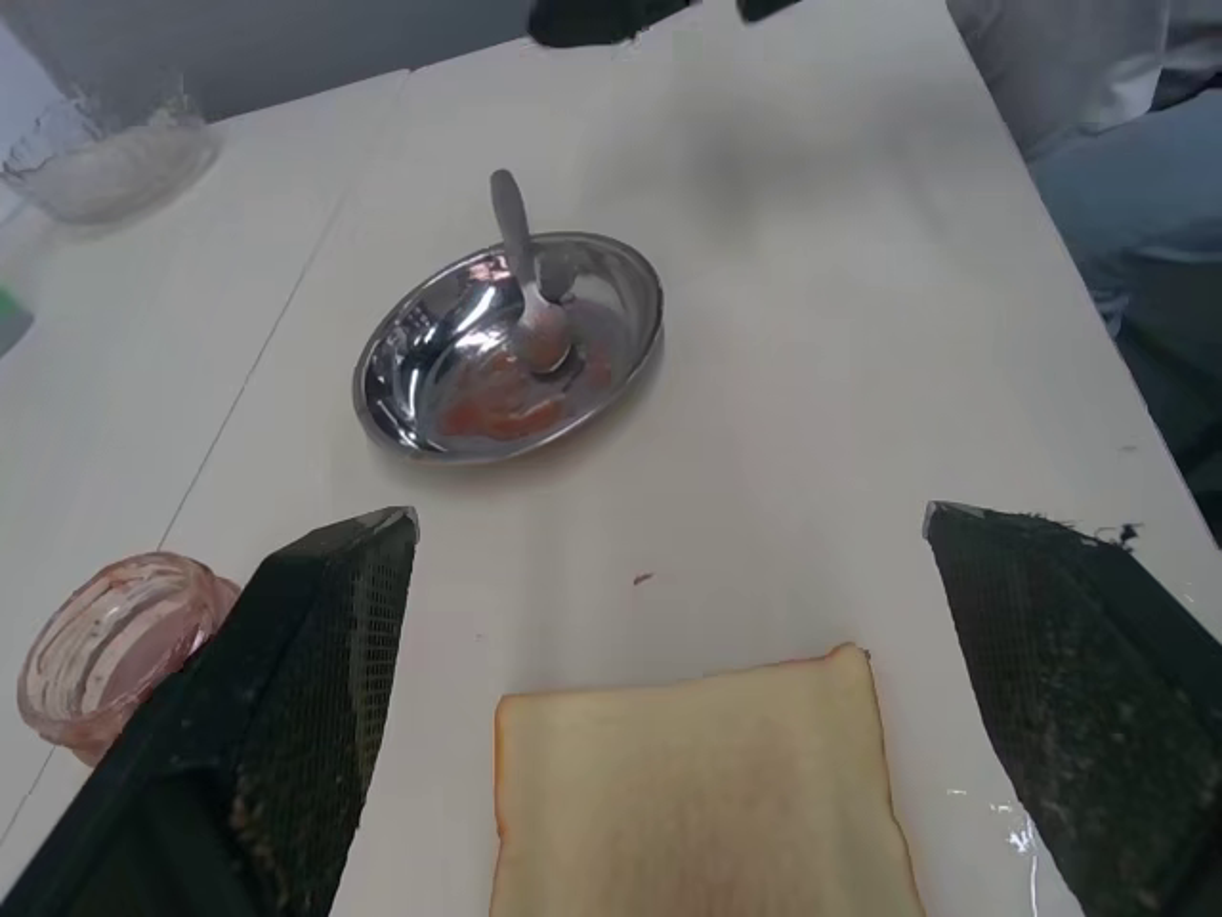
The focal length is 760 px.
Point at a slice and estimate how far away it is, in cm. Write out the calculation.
Location: (722, 793)
Opposite edges: (497, 780), (886, 780)
Apparent span = 886 - 497 = 389 px
True span: about 10.3 cm
Distance = focal length * true span / apparent span = 760 * 10.3 / 389 = 20.1 cm
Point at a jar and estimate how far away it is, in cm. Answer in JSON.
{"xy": [128, 629], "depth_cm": 19.8}
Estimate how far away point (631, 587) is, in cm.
25.1
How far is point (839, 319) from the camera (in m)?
0.303
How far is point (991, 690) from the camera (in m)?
0.085
